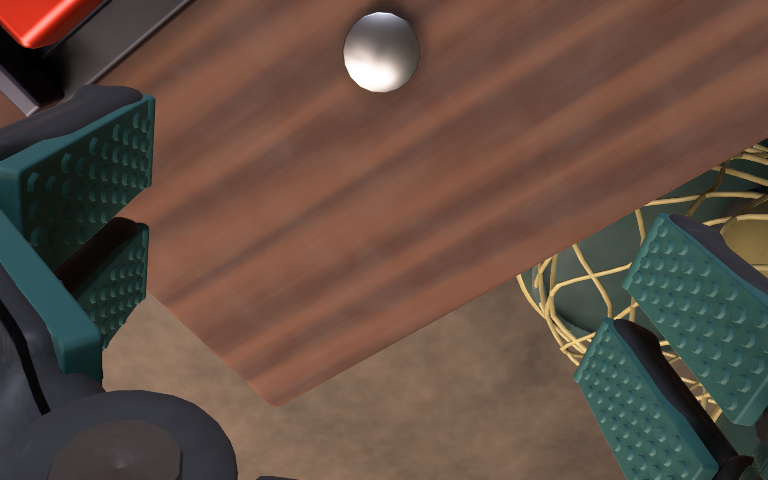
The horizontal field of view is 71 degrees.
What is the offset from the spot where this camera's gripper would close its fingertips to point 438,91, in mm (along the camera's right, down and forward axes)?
(39, -115, 277)

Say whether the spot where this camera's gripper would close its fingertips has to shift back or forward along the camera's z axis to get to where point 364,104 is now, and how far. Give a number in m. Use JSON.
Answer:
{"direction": "forward", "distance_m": 0.280}

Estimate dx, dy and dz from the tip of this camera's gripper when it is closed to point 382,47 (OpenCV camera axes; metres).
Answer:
(-0.003, -0.138, 0.249)

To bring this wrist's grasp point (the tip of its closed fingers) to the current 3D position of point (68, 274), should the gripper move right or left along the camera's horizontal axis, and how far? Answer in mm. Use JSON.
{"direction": "left", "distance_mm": 61}

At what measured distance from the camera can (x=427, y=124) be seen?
417mm

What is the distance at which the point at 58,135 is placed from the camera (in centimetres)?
8.3

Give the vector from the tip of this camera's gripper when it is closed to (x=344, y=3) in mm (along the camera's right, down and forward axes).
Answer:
(-30, -168, 248)

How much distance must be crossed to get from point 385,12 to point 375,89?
52 millimetres

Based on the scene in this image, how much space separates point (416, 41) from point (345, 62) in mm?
52

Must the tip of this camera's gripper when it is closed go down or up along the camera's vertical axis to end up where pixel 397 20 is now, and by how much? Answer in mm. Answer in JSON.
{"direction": "up", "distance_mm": 155}

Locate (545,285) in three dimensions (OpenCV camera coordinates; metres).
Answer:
(0.322, 0.091, 1.081)

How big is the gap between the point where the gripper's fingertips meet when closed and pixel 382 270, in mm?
349

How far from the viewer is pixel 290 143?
423 millimetres

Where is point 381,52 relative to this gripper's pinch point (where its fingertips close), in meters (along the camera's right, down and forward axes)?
(-0.004, -0.135, 0.250)

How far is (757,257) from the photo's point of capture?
91.2 cm

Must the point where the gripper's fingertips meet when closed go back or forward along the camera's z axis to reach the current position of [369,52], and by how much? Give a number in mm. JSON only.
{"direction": "forward", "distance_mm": 251}

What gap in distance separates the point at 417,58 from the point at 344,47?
5.2 cm

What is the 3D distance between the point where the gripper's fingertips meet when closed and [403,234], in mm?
333

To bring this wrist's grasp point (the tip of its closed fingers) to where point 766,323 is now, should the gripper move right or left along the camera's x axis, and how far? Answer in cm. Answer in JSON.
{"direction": "right", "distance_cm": 6.2}

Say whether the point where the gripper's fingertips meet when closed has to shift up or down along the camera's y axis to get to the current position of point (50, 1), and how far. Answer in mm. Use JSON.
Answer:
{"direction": "up", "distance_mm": 134}
